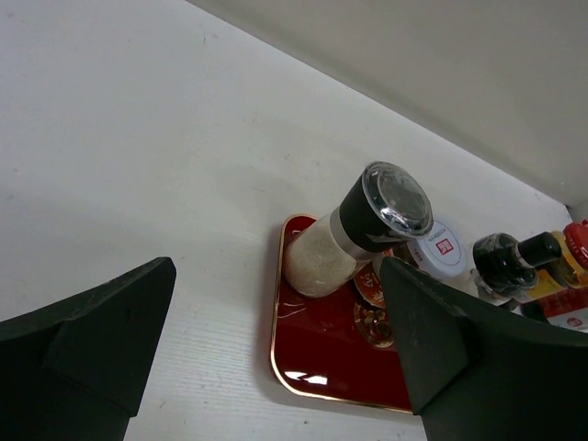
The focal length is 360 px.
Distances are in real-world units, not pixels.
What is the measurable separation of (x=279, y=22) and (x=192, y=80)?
21.3 centimetres

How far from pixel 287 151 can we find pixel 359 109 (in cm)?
19.4

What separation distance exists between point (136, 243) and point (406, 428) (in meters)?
0.28

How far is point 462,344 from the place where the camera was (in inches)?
3.10

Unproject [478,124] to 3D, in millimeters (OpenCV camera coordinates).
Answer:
(350, -186, 651)

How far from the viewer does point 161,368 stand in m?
0.25

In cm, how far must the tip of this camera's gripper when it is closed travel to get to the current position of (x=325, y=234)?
14.0

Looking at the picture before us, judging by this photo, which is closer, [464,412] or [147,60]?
[464,412]

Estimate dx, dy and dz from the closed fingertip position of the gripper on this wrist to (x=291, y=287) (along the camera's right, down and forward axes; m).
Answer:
(0.009, 0.040, 0.179)

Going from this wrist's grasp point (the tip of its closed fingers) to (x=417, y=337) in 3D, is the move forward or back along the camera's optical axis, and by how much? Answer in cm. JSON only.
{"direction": "back", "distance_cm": 4.2}

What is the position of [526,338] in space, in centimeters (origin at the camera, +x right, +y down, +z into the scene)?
(4.1, 1.9, 6.1)

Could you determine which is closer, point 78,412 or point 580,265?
point 78,412

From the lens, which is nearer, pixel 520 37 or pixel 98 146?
pixel 98 146

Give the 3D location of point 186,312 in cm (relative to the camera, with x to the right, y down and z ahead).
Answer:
(-7.8, 6.7, 27.5)

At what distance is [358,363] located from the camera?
1.060 ft

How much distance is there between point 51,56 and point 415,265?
0.38 meters

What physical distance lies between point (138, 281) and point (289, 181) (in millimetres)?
296

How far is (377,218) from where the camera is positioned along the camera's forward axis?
0.23 m

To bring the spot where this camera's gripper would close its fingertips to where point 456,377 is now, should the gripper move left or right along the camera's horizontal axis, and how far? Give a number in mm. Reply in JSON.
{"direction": "right", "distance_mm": 44}

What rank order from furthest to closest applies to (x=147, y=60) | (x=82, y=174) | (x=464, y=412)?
1. (x=147, y=60)
2. (x=82, y=174)
3. (x=464, y=412)

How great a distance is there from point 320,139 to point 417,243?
222 mm

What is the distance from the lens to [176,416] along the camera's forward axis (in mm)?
239

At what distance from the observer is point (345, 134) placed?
0.50 meters

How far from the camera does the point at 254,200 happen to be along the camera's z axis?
36.2cm

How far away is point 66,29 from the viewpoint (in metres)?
0.36

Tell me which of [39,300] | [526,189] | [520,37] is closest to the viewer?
[39,300]

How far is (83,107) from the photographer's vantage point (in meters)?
0.32
